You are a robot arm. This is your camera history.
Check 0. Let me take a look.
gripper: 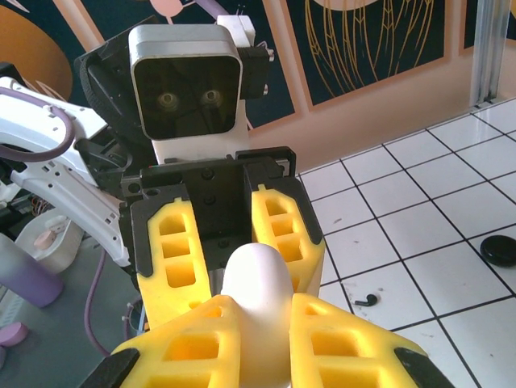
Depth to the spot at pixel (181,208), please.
Around 14.0 centimeters
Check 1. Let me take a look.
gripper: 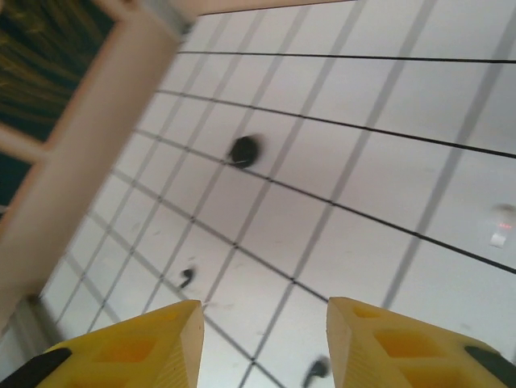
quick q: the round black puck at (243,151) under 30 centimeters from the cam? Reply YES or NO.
NO
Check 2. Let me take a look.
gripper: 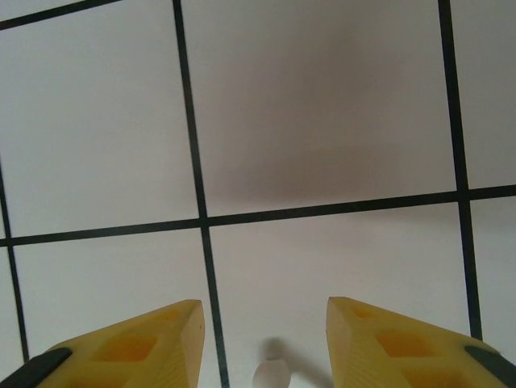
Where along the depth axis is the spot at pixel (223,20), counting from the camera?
Around 12.8 centimeters
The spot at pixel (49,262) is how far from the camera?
Around 14.9 centimeters
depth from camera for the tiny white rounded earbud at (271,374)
Around 12.7 centimeters
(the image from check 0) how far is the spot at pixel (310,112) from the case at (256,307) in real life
Around 70.6 centimeters
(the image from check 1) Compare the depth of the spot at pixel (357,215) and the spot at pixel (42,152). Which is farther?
The spot at pixel (42,152)
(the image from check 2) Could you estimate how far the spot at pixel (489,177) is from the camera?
Around 11.4 centimeters
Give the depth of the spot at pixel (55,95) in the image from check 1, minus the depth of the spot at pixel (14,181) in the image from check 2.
49.2 centimeters
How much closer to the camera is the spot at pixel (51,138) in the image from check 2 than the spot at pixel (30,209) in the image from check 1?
51.9 centimeters
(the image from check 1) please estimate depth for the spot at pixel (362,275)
Around 32.5 centimeters
